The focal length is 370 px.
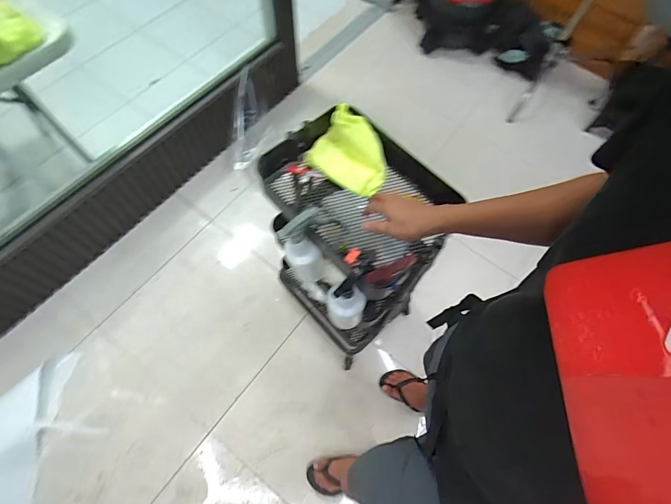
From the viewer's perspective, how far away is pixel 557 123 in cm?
180.6

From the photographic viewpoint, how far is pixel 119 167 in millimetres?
1387

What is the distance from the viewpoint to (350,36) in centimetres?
200.9

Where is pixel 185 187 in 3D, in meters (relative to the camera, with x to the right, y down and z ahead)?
(-0.666, -0.287, 1.624)

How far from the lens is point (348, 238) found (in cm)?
84.8

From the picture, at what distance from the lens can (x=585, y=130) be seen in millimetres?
1809

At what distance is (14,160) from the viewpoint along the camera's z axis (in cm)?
143.9

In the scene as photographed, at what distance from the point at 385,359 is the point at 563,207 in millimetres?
1086

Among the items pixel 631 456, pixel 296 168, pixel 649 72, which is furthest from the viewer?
pixel 649 72

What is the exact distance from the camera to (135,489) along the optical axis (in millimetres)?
1214

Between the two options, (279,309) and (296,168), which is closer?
(296,168)

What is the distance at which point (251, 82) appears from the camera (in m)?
1.575

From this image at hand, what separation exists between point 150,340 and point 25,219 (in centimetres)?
60.0

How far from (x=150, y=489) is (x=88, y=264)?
0.869m

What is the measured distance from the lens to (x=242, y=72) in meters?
1.487

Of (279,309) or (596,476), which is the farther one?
(279,309)

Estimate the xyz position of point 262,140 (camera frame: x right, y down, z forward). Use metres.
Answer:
(-0.355, -0.546, 1.789)

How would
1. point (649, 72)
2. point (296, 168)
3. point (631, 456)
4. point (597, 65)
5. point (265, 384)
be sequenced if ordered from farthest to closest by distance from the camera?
point (597, 65)
point (649, 72)
point (265, 384)
point (296, 168)
point (631, 456)

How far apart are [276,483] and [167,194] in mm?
1250

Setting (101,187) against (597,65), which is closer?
(101,187)

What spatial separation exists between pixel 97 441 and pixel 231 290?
0.670 metres

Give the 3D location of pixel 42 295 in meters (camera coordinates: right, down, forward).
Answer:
(-1.112, 0.166, 1.389)

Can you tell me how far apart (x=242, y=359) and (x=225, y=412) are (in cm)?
19.3
